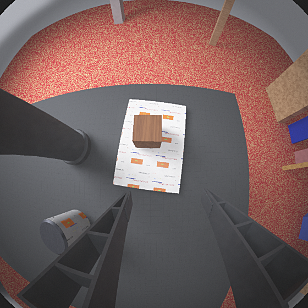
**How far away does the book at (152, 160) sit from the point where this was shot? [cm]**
27.5 centimetres.

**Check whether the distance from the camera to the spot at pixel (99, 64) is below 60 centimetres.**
Nope.

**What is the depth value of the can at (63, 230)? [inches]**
6.2 inches.

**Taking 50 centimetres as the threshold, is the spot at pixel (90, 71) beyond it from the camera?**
Yep.

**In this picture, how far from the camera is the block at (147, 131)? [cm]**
23.1 centimetres.

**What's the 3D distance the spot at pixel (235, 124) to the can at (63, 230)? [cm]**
46.5 centimetres.

